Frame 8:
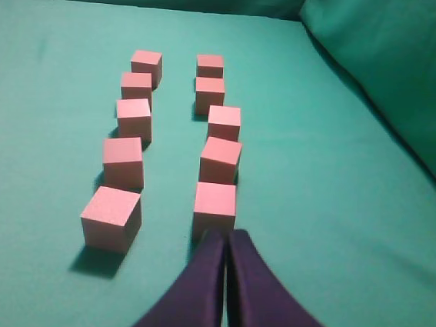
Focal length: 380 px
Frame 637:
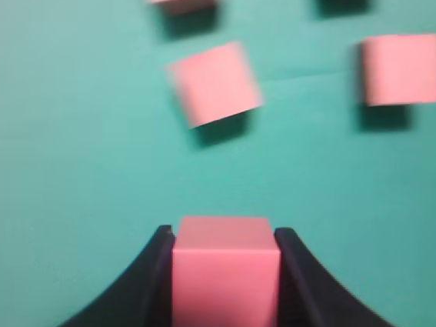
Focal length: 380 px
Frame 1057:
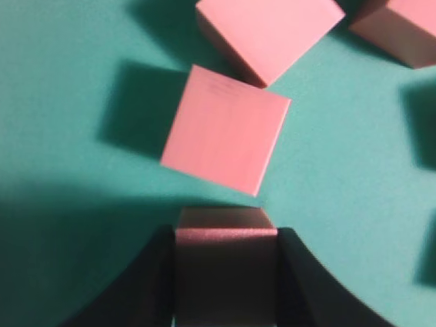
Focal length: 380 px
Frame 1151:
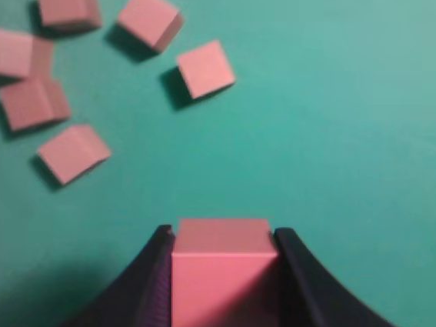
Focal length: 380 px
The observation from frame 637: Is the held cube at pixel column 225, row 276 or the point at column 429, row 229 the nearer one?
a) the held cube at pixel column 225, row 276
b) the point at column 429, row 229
a
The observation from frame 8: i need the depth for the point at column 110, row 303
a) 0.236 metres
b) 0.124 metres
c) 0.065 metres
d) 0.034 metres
a
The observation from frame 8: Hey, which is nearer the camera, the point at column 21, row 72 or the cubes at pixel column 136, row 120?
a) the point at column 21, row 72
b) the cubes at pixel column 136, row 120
b
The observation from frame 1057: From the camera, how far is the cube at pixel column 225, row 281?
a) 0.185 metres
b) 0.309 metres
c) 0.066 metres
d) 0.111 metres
d
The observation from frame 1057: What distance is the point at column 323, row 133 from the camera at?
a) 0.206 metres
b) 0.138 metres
b
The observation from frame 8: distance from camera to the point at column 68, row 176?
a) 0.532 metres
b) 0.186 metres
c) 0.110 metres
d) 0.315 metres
d
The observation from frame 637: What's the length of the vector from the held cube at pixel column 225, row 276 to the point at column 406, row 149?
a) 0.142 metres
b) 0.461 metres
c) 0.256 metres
a
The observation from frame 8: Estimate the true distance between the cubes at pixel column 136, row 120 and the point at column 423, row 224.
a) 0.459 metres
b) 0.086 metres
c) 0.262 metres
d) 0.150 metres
c
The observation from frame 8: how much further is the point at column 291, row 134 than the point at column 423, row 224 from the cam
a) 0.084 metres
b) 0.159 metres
a
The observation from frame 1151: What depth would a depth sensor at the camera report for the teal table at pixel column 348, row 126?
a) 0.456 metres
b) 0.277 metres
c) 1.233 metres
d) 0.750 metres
b
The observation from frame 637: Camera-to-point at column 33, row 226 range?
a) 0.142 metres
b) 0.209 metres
b
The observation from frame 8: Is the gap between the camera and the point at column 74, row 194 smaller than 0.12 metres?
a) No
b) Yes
a
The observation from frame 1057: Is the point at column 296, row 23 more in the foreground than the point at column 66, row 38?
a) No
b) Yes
b
